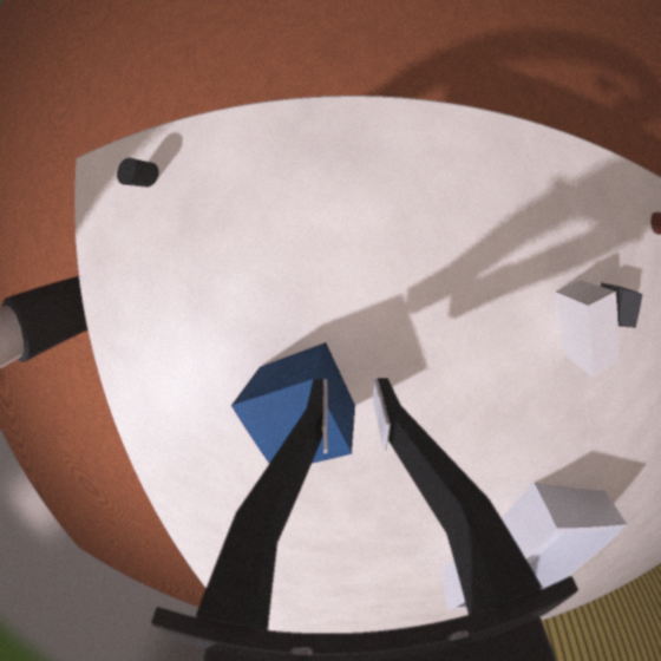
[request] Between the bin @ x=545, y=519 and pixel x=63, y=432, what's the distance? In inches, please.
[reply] Roughly 112.9 in in a straight line.
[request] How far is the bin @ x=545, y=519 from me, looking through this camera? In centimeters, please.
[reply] The depth is 19.1 cm.
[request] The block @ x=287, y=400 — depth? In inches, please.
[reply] Its depth is about 6.4 in.
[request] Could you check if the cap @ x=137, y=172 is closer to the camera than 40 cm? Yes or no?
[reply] Yes
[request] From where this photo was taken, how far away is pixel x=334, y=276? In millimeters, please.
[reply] Around 193 mm.
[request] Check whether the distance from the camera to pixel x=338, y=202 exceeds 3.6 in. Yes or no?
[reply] Yes
